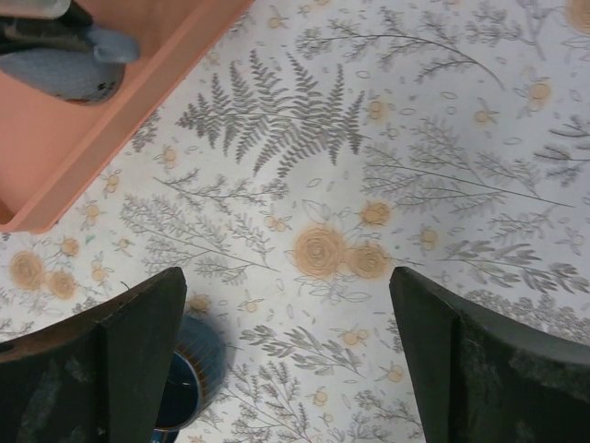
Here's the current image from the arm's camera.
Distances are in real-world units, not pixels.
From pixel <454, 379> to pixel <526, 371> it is 3.2 centimeters.
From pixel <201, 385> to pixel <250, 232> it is 12.7 centimeters.
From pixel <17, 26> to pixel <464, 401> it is 25.6 centimeters.
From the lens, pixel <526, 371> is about 6.5 centimeters away.
